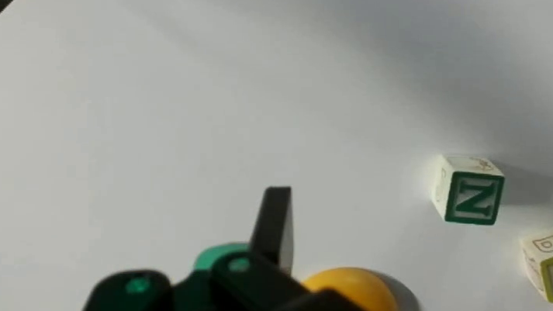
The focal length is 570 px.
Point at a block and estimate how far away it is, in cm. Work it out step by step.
Position in the image: (469, 183)
Edges: (433, 183), (500, 196)
Apparent size = sqrt((500 - 433)^2 + (196 - 183)^2) = 68 px
Physical size: about 3.6 cm
Depth = focal length * physical size / apparent size = 570 * 3.6 / 68 = 30.2 cm
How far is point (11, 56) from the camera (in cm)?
29.5
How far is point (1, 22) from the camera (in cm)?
29.0
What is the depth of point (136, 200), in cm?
32.0
